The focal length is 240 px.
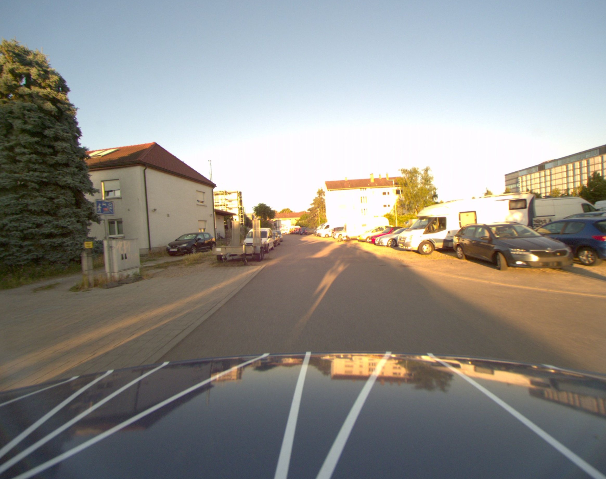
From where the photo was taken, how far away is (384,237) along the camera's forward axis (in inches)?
670

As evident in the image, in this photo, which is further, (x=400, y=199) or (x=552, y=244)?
(x=400, y=199)

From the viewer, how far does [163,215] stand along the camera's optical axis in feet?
56.1

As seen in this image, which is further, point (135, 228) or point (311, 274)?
point (135, 228)

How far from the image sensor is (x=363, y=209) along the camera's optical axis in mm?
52682

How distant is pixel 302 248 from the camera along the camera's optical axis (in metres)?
20.9

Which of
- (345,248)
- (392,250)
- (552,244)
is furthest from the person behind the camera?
(345,248)

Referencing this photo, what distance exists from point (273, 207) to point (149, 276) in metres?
33.0

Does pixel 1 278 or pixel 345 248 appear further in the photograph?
pixel 345 248

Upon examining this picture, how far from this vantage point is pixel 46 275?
10.2 meters

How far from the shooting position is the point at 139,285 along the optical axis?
325 inches

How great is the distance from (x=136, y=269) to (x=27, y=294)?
3083mm

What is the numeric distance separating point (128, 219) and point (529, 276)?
65.6 ft

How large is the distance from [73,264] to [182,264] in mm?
4502

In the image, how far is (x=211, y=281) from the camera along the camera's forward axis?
27.3ft

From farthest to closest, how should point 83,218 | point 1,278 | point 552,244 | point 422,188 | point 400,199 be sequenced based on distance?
point 400,199, point 422,188, point 83,218, point 1,278, point 552,244

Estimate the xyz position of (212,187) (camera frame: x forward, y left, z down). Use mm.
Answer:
(23442, 8863, -5072)

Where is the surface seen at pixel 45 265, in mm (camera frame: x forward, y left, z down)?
(10651, 11180, 1108)

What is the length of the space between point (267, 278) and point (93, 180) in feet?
50.4

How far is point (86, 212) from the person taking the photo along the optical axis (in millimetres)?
12255

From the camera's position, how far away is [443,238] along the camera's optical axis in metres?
11.5

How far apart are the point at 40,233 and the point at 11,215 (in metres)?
1.07

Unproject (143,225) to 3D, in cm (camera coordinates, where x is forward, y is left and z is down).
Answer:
(1543, 1014, -91)
